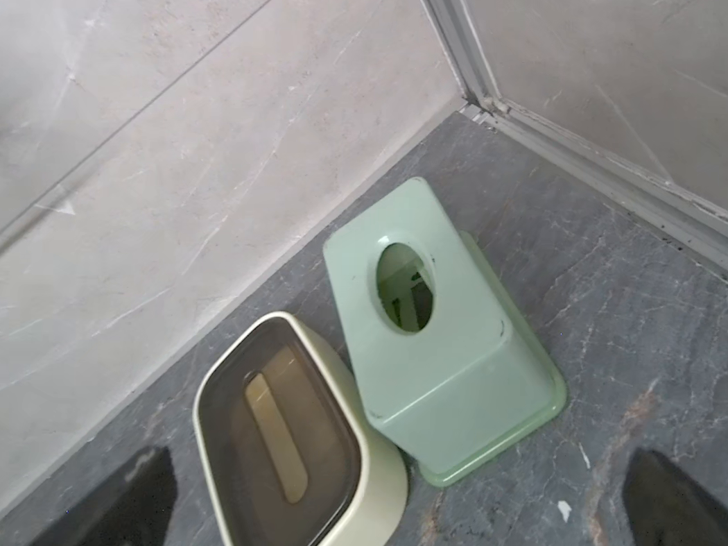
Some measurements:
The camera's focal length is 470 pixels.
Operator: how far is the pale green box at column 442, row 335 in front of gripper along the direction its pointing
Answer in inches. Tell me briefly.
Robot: Around 6.8 inches forward.
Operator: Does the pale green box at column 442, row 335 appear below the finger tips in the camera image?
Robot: No.
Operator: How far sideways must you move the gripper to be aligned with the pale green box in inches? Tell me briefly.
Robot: 0.8 inches right, approximately.
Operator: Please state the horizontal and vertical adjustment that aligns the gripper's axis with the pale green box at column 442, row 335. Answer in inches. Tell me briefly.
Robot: It's 0.8 inches right and 4.6 inches down.
